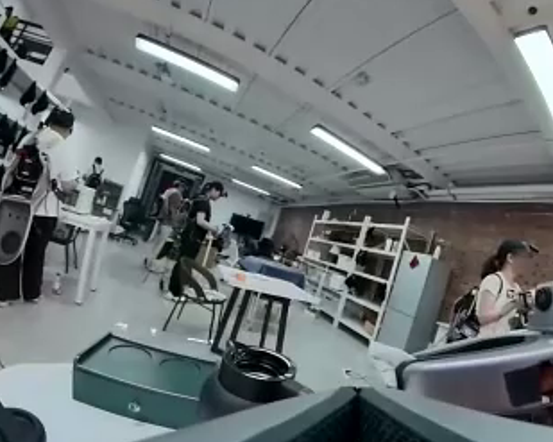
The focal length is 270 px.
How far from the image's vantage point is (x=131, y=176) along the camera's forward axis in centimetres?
506.9

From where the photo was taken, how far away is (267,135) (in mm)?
4407

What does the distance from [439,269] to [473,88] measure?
7.179ft

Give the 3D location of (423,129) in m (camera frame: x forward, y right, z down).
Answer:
(2.771, 1.621, -1.112)

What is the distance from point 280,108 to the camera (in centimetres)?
356.5

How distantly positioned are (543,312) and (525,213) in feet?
11.766

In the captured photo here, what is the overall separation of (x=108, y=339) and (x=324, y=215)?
460.7cm

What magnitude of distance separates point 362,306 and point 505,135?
3.077 meters

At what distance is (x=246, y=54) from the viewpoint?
103.72 inches

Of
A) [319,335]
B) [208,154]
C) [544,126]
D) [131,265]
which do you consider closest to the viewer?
[544,126]

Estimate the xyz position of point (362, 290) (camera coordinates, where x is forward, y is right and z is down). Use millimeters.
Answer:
(3920, 1296, 1074)

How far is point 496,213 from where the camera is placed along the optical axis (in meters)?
2.735

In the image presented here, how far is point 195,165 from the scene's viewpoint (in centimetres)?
541.6

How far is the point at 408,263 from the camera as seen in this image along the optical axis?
3.219 metres

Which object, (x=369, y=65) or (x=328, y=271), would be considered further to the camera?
(x=328, y=271)

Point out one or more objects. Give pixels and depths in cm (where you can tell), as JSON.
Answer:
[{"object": "lid", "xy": [9, 433]}, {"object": "cup", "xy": [253, 373], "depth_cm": 31.3}]

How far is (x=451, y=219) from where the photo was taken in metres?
3.305
